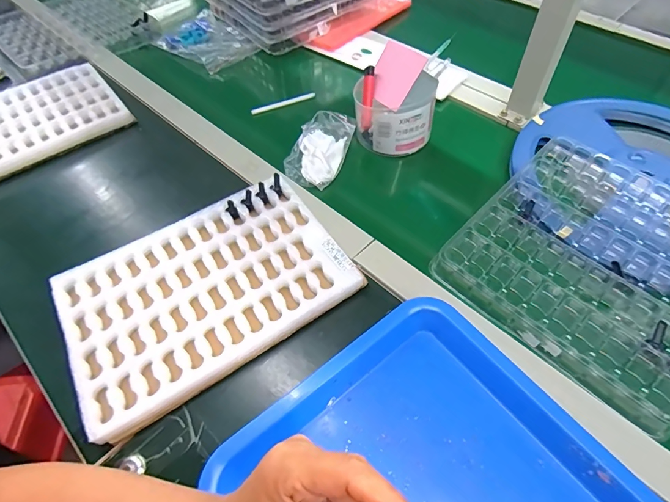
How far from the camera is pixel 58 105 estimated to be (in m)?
0.62

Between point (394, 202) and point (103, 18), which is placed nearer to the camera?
point (394, 202)

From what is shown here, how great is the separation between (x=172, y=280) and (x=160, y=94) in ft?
1.12

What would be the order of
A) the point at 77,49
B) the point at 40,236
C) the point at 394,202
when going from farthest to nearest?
the point at 77,49 → the point at 394,202 → the point at 40,236

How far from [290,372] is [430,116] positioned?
14.81 inches

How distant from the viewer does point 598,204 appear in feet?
1.43

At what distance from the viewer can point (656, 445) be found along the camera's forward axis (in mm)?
317

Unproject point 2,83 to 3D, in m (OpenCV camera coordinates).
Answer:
(-0.565, -0.286, 0.708)

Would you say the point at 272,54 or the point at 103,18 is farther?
the point at 103,18

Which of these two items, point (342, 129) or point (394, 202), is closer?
point (342, 129)

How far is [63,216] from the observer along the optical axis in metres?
0.51

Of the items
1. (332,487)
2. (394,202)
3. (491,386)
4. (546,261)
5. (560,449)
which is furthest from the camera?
(394,202)

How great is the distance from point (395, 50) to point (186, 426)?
50.3 centimetres

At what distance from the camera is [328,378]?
340 millimetres

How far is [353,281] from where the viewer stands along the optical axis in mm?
401

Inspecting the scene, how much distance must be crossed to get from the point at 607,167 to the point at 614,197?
4.1 centimetres

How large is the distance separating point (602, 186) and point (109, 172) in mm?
643

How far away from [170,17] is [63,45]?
355mm

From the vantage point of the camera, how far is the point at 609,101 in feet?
1.82

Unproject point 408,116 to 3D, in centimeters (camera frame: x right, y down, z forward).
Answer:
(9.7, -17.5, 50.6)

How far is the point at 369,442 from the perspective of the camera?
333mm

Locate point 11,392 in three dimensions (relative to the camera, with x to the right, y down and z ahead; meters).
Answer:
(-0.511, 0.225, 0.656)

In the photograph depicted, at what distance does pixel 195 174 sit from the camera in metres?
0.56
